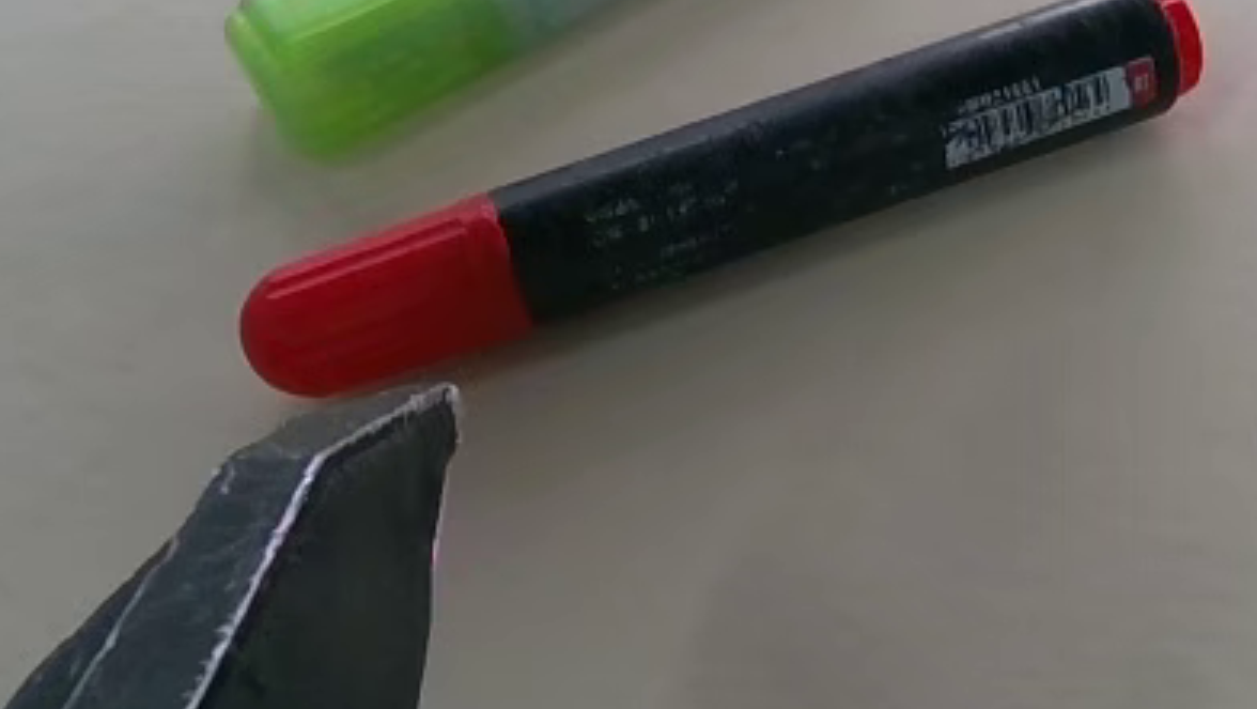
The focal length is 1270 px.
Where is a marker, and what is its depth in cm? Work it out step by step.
Pixel: (456, 280)
Edges: (249, 353), (1193, 23)
Span in pixels = sqrt((1193 - 249)^2 + (353 - 23)^2) = 1000 px
Actual span ≈ 12.0 cm
Depth = focal length * actual span / span in pixels = 1270 * 12.0 / 1000 = 15.2 cm
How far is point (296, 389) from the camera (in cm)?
14.6
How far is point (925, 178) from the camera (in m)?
0.156
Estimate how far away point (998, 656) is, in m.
0.119
